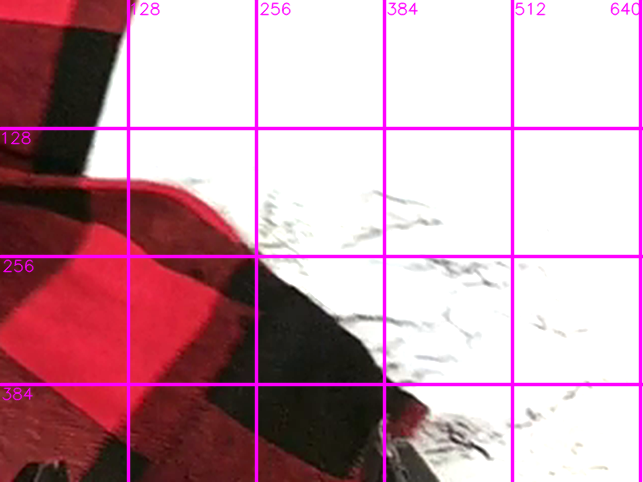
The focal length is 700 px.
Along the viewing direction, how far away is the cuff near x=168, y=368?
14 centimeters
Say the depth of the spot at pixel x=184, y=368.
14 centimeters
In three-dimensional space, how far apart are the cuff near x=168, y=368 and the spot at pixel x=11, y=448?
4 centimeters
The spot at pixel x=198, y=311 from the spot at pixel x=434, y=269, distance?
5 centimeters
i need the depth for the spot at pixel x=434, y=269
15 centimeters
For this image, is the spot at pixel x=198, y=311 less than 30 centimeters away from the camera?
yes
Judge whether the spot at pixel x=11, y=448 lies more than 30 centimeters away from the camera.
no
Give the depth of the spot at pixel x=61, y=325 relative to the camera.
14 centimeters
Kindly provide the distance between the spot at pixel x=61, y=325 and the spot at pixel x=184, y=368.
3 centimeters
